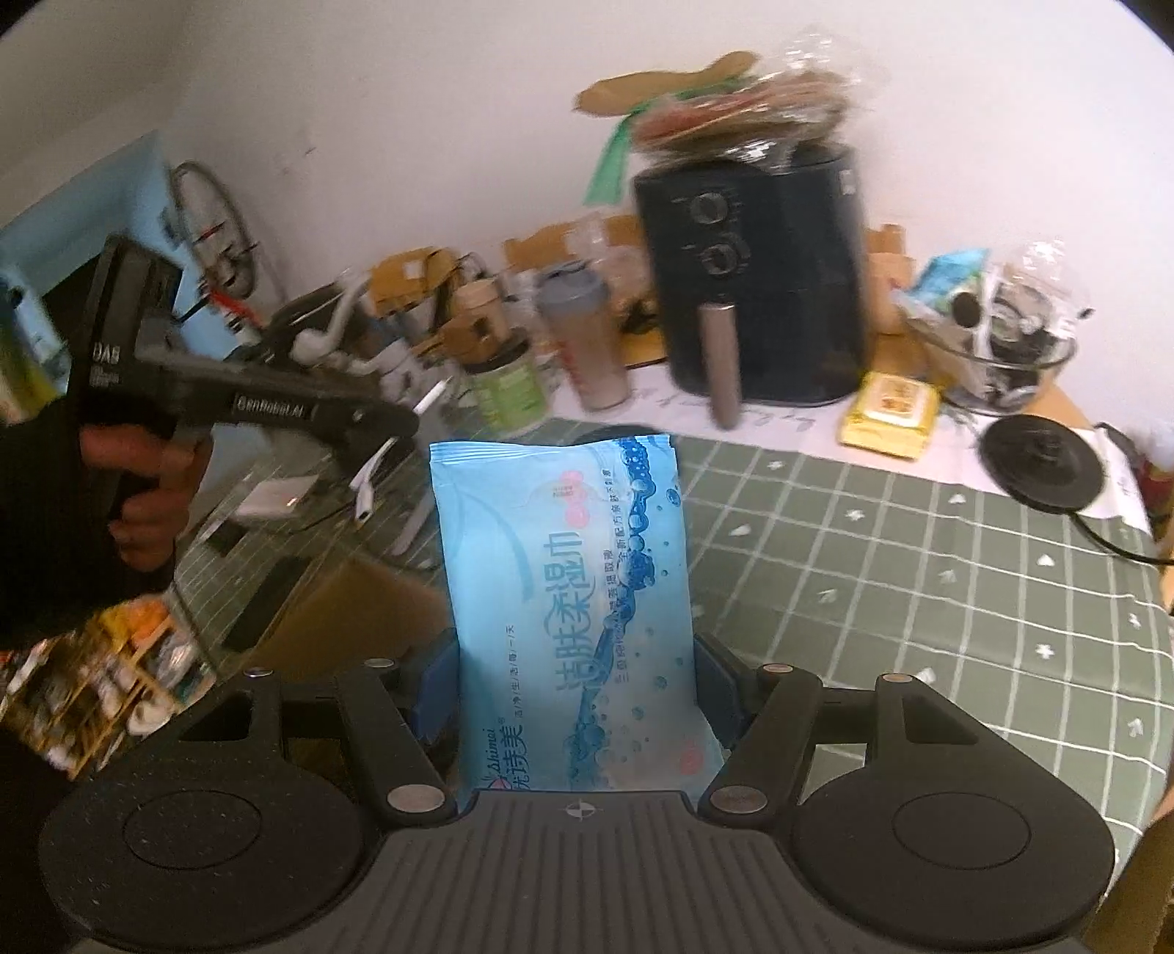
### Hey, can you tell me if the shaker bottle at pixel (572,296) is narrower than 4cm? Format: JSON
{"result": false}

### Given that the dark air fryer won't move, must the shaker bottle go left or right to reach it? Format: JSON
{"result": "right"}

